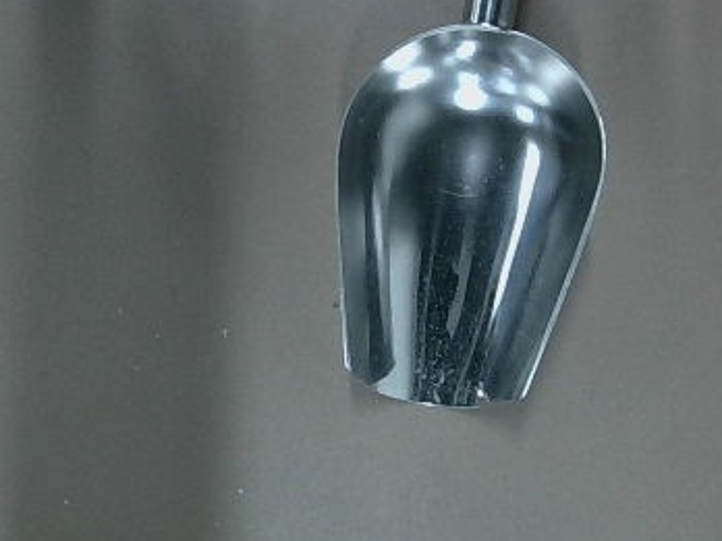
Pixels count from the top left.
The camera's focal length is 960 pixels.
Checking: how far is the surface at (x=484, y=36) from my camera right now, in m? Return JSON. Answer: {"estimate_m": 0.341}
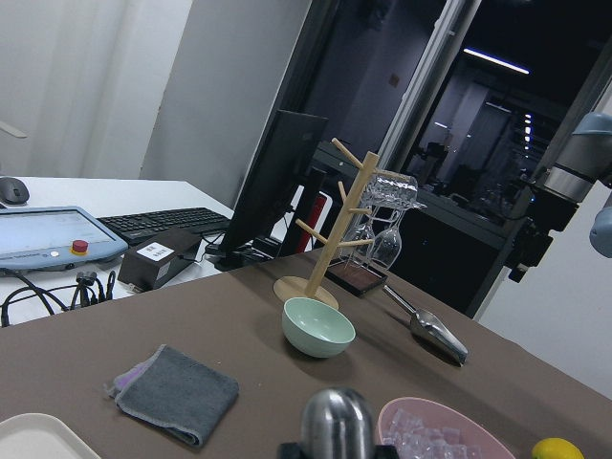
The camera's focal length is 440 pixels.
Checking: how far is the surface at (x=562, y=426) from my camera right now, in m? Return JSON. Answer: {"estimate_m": 0.877}
